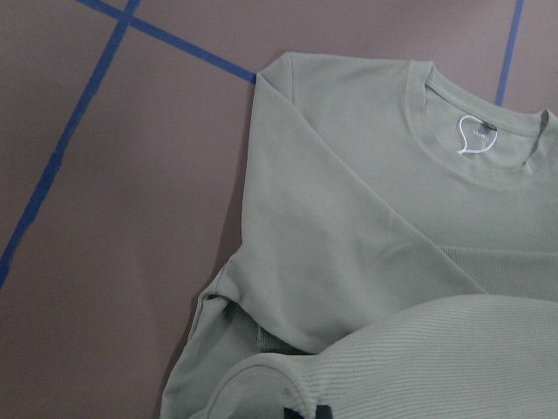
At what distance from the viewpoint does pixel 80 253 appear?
33.3 centimetres

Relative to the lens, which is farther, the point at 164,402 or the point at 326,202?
the point at 326,202

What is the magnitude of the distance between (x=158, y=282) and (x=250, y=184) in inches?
4.69

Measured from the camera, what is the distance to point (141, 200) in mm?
352

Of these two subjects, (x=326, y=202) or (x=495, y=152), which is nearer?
(x=326, y=202)

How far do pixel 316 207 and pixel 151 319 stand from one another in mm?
180

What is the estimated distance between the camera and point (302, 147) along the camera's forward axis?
396mm

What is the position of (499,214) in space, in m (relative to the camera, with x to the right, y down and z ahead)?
(0.241, 0.003, 0.446)

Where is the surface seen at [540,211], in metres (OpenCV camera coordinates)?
(0.299, 0.000, 0.463)

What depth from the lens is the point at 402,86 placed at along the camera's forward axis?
0.436 metres

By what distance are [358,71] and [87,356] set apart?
1.207ft

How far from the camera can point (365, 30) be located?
17.10 inches

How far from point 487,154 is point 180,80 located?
0.339m

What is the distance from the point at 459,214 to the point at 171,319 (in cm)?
30.8

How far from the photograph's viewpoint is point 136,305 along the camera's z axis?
0.339 metres

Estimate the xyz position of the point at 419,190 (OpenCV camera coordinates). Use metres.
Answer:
(0.145, -0.022, 0.420)

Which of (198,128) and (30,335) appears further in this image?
(198,128)

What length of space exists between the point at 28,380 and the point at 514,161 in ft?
1.712

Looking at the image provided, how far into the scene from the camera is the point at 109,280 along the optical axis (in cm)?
33.6

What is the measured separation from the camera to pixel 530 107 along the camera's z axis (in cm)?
48.3

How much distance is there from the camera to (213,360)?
1.141 feet

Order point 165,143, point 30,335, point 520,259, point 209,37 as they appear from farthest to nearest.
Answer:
point 520,259 > point 209,37 > point 165,143 > point 30,335

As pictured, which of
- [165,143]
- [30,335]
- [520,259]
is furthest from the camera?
[520,259]
